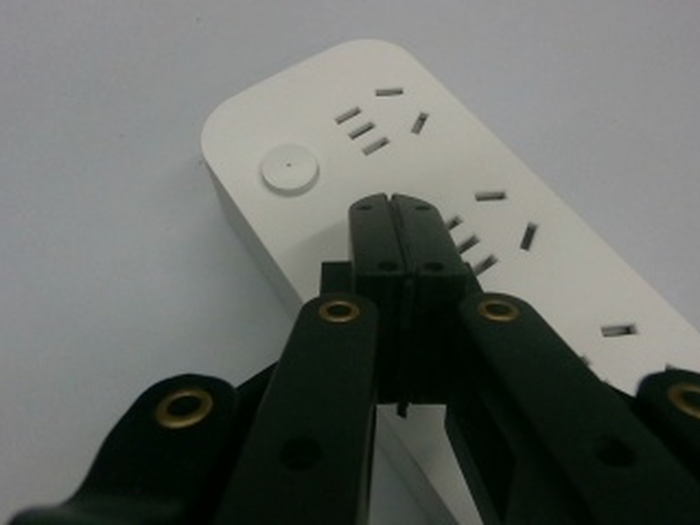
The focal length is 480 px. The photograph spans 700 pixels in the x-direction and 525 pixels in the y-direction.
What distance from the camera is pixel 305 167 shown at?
0.388ft

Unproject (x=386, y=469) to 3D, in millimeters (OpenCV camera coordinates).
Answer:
(8, 49, 111)

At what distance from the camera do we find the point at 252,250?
133 mm

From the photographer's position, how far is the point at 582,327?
10.2 cm

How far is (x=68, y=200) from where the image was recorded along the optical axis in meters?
0.15

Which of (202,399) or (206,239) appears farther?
(206,239)

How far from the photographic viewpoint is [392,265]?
0.08 meters

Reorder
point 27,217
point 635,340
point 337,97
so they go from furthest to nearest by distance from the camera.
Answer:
point 27,217 → point 337,97 → point 635,340

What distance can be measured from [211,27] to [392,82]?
99 mm

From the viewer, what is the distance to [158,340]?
133 mm

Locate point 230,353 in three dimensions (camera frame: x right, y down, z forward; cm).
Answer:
(-3.3, 2.5, 13.2)

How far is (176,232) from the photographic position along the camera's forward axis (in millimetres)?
148

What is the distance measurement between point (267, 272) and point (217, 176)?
2.9 centimetres

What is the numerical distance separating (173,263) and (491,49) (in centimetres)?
14.5

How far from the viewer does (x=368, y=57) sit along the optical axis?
137 millimetres

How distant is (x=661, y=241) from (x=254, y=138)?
12.9 centimetres

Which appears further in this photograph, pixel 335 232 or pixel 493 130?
pixel 493 130

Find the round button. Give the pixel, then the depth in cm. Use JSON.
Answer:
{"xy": [289, 171], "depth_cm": 11.8}
